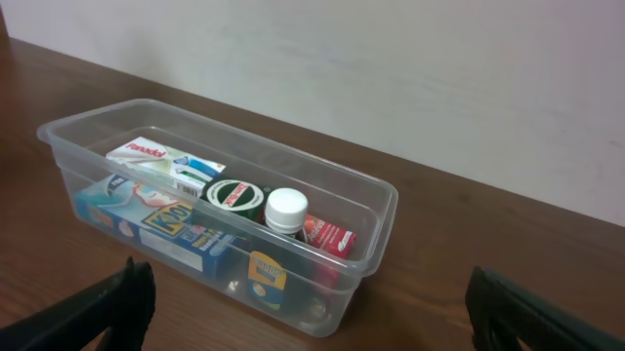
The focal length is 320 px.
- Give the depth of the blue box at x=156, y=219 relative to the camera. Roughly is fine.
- approx. 28 cm
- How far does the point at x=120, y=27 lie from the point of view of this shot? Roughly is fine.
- approx. 67 cm
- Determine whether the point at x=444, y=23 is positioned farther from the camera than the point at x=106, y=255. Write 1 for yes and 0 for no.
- 1
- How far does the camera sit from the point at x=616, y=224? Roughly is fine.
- approx. 53 cm
